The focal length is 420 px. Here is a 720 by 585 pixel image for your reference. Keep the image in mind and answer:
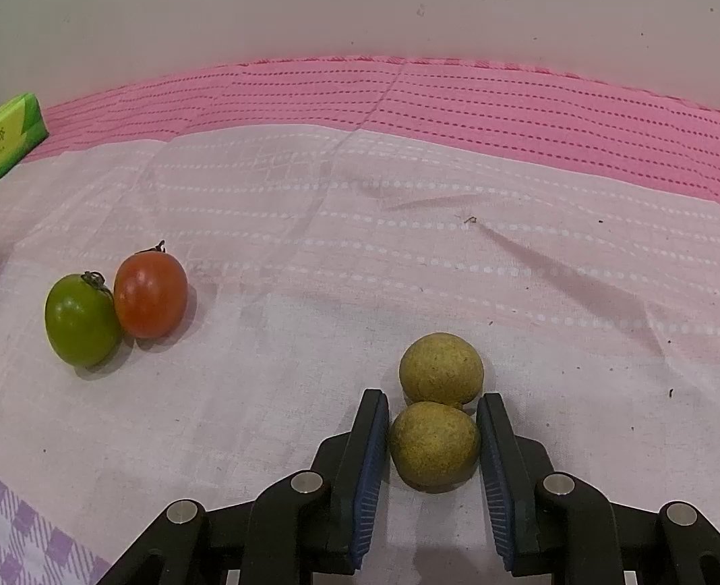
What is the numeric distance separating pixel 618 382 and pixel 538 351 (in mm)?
31

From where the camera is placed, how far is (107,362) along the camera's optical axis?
15.0cm

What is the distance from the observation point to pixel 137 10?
0.328 meters

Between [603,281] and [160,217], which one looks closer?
[603,281]

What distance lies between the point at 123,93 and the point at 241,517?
473 mm

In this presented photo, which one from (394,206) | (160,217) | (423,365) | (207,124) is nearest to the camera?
(423,365)

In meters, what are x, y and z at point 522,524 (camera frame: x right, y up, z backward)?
(0.029, -0.044, -0.065)

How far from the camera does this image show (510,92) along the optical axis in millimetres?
265

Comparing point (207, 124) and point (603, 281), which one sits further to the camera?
point (207, 124)

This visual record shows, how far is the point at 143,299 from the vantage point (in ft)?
0.460

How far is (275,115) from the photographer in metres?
0.267

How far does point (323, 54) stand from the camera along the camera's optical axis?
338 millimetres

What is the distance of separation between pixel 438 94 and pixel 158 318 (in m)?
0.231

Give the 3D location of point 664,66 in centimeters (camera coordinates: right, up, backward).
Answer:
(25.1, 20.0, -24.7)

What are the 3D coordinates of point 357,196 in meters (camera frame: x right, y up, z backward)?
(-0.002, 0.045, -0.192)

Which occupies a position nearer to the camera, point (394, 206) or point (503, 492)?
point (503, 492)

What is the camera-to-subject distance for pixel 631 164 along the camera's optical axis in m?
0.205

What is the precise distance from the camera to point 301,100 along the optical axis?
0.284 meters

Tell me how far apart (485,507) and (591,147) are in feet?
0.719

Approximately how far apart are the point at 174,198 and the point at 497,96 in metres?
0.222

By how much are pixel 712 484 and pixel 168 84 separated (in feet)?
1.625

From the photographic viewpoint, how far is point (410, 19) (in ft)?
0.975

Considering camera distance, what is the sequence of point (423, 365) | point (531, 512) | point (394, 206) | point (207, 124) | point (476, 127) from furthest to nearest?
point (207, 124) → point (476, 127) → point (394, 206) → point (423, 365) → point (531, 512)
